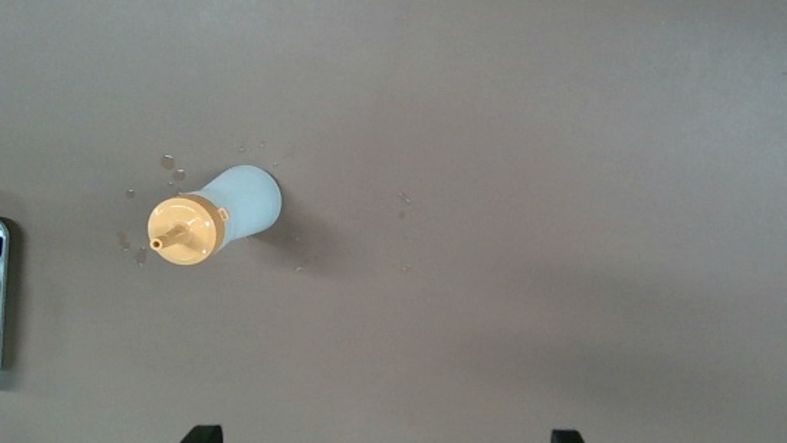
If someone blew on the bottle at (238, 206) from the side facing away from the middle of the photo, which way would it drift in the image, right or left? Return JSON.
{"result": "right"}
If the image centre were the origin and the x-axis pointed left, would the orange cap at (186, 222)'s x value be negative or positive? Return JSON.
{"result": "positive"}
